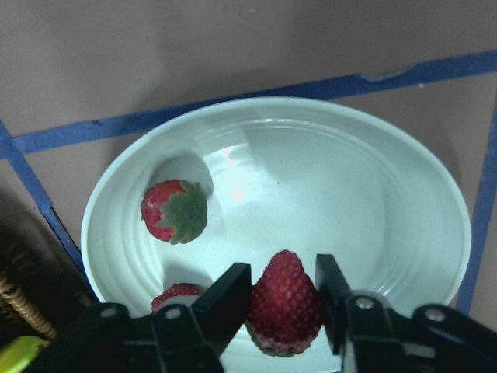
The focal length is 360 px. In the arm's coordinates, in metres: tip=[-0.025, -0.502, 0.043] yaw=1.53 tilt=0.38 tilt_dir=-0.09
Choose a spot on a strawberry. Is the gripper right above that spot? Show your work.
Strawberry: at (173, 206)
Going straight down, the gripper lands at: (279, 215)
Gap right in the image ≈ -0.049 m
Gap up in the image ≈ 0.023 m
Image right, in the arm's axes = (cos(yaw), sin(yaw)) = (cos(1.53), sin(1.53)) = (0.041, 0.999)
Image up, in the arm's axes = (-sin(yaw), cos(yaw)) = (-0.999, 0.041)
Move = gap right × image right + gap up × image up = -0.049 × (0.041, 0.999) + 0.023 × (-0.999, 0.041) = (-0.025, -0.048) m
Goal = tip + move = (-0.025, -0.502) + (-0.025, -0.048) = (-0.050, -0.550) m
Length of the move = √((-0.025)² + (-0.048)²) = 0.054 m
Lined up (within 0.02 m)? 0.054 ≥ 0.02, so no
